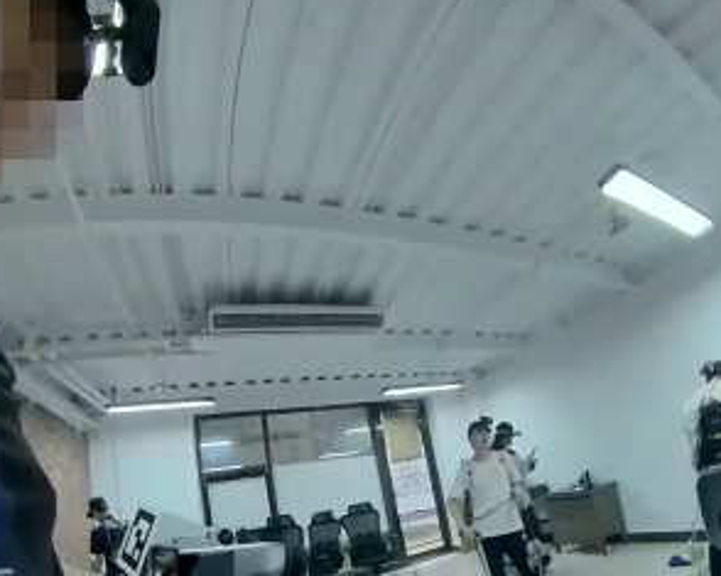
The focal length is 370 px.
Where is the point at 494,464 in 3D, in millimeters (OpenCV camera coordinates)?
(832, 1124, 2116)

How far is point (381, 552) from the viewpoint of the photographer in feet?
13.241

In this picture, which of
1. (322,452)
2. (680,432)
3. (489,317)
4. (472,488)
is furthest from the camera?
(322,452)

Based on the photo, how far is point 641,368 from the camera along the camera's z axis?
299.8cm

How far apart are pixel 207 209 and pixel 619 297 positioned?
3.786 m

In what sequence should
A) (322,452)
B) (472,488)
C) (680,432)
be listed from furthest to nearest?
(322,452) > (680,432) > (472,488)

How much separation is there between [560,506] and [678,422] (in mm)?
1722

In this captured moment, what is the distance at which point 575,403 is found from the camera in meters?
3.758

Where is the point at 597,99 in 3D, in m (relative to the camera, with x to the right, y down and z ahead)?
(1.149, -1.097, 1.751)

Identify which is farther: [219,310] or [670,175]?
[219,310]

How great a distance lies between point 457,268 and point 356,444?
3.215 metres

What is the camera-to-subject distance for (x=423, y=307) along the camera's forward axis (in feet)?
12.608

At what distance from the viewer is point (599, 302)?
3.678 m

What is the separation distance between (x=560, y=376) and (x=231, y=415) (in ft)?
14.855

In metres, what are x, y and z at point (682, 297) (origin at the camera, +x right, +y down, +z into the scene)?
(2.925, -0.111, 2.704)

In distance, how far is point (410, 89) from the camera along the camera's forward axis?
181.8 cm

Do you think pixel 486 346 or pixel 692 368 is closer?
pixel 692 368

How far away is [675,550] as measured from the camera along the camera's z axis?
192.6 centimetres

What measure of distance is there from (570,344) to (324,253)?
304.5cm

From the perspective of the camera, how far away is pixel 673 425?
2.515 metres

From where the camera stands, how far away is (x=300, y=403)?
5219 millimetres

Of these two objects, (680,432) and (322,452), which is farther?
(322,452)

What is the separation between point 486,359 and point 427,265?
2787 mm
